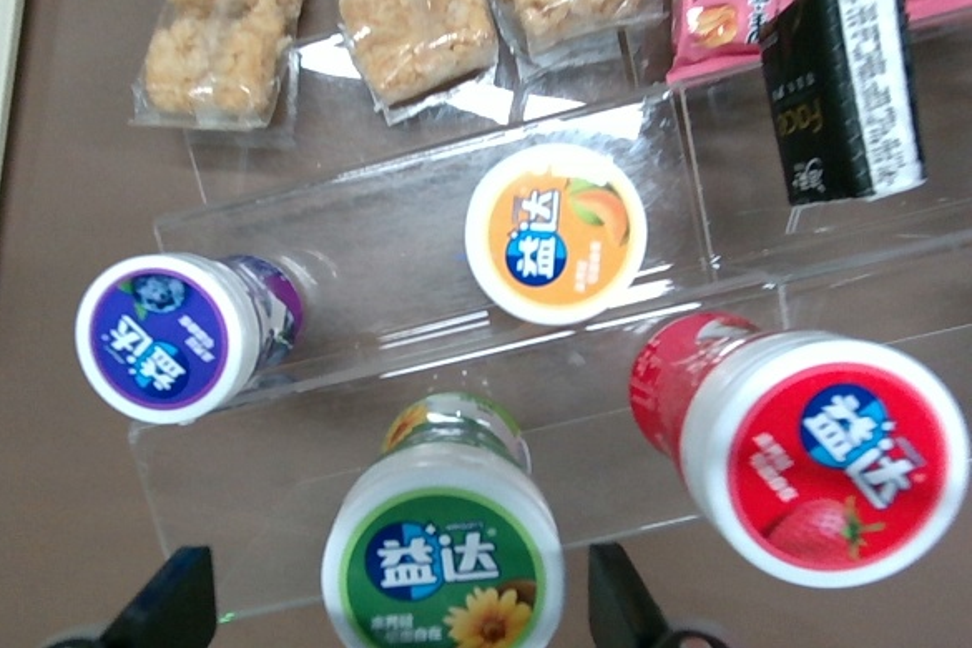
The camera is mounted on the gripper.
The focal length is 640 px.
The distance from the camera to the green gum near (442, 567) is 14 cm.
Measured sideways from the fingers, the position of the green gum near (442, 567) is 1 cm to the right.
